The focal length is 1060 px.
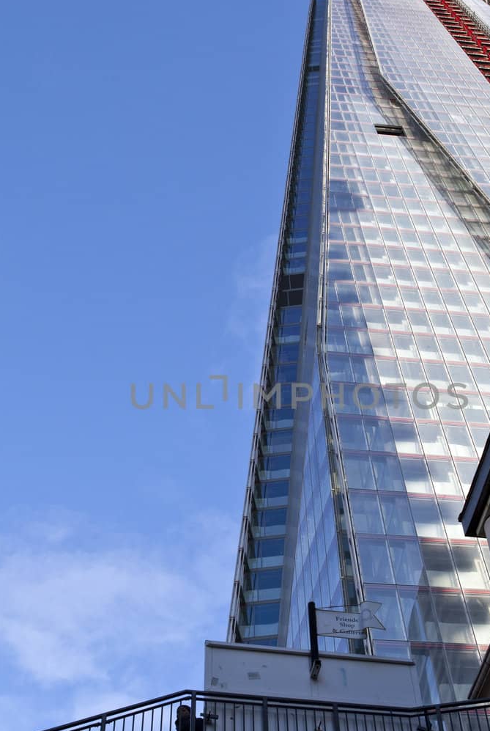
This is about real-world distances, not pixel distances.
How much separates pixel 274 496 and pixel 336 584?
1124 inches

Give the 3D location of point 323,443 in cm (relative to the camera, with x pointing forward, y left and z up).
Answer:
(5307, -393, -393)

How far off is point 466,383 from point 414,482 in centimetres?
978

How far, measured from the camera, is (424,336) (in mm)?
57061

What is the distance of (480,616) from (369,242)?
112 ft

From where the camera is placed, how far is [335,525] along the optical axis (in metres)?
45.7

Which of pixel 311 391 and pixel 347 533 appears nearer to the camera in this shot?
pixel 347 533

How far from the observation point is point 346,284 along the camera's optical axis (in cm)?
6255

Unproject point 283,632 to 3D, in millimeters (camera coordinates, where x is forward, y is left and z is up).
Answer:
(59947, -2159, -15134)

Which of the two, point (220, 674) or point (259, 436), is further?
point (259, 436)

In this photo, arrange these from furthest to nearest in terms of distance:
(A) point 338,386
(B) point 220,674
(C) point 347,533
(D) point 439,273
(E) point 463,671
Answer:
(D) point 439,273 > (A) point 338,386 > (C) point 347,533 > (E) point 463,671 > (B) point 220,674

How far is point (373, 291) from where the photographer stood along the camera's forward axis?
202 ft

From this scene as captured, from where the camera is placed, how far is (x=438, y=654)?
36.4 m

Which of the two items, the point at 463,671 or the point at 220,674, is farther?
the point at 463,671

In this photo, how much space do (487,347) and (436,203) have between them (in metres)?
21.6

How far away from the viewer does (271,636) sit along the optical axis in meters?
62.9

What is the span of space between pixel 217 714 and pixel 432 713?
2870 millimetres

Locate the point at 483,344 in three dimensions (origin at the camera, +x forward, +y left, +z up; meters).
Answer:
(56.95, -12.90, 1.11)

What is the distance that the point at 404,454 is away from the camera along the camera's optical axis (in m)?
46.4

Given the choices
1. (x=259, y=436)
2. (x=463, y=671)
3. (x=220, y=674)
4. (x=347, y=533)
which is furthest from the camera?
(x=259, y=436)

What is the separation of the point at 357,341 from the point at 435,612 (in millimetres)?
21086

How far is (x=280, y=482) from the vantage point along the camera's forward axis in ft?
240

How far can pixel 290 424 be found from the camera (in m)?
76.2
